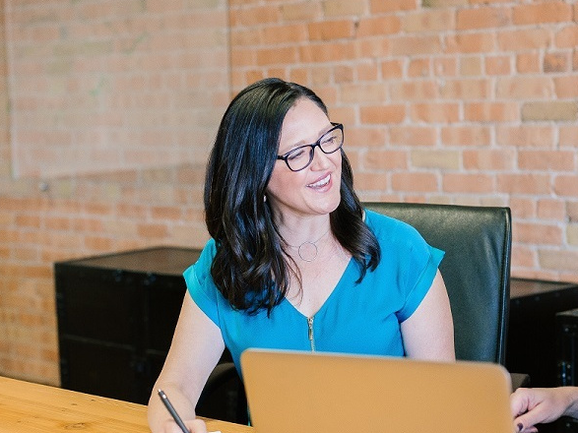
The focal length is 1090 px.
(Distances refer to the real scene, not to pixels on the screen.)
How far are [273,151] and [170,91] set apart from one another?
2231 millimetres

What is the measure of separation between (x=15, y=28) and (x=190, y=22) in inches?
41.6

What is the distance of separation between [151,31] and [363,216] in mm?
2280

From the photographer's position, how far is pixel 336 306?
2.10 meters

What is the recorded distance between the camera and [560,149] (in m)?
3.22

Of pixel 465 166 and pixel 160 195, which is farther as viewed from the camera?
pixel 160 195

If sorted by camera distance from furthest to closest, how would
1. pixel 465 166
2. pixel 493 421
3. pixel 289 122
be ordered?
pixel 465 166, pixel 289 122, pixel 493 421

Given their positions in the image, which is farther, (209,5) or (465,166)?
(209,5)

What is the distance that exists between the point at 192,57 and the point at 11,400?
7.45ft

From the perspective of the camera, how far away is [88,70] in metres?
4.48

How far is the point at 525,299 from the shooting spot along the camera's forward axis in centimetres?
301

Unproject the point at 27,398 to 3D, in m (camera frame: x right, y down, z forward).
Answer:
(-0.49, 0.34, 2.08)

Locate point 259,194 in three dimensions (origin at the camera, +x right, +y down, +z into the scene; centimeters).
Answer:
(-6, -4, 207)

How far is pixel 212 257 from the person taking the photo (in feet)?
7.18

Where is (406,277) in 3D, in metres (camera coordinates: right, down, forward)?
(0.23, 0.12, 2.11)

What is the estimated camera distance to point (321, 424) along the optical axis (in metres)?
1.24

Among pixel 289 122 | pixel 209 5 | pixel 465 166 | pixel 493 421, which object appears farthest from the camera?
pixel 209 5

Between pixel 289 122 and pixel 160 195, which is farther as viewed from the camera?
pixel 160 195

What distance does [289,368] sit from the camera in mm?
1248

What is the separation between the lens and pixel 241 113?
2.05m

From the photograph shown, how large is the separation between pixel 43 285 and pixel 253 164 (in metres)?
3.04

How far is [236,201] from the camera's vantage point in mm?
2084

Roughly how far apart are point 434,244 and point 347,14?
1618mm
